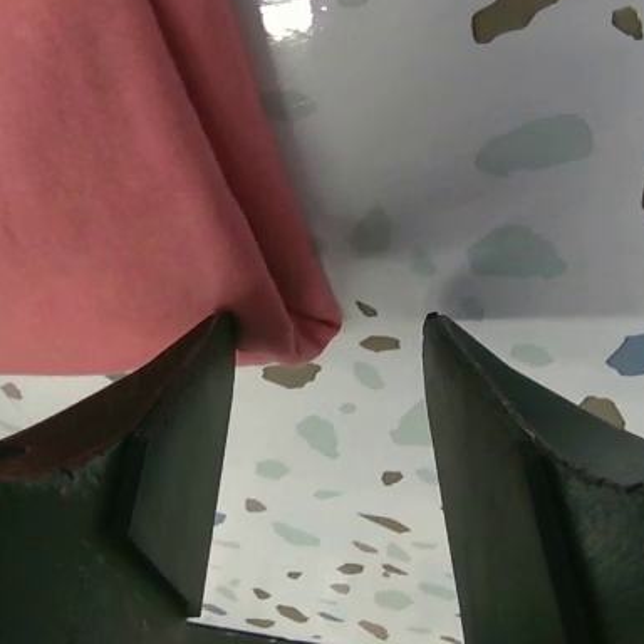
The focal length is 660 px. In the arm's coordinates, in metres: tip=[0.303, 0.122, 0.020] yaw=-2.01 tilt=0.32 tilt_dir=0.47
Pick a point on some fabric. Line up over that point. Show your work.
Fabric: pixel (36, 181)
Going straight down, the gripper lands at: (338, 301)
Gap right in the image ≈ -0.060 m
Gap up in the image ≈ 0.035 m
Image right, in the arm's axes = (cos(yaw), sin(yaw)) = (cos(-2.01), sin(-2.01)) = (-0.425, -0.905)
Image up, in the arm's axes = (-sin(yaw), cos(yaw)) = (0.905, -0.425)
Move = gap right × image right + gap up × image up = -0.060 × (-0.425, -0.905) + 0.035 × (0.905, -0.425) = (0.057, 0.039) m
Target = tip + move = (0.303, 0.122) + (0.057, 0.039) = (0.360, 0.161) m
Length of the move = √(0.057² + 0.039²) = 0.069 m
Lined up to begin with (within 0.02 m)? 0.069 ≥ 0.02, so no
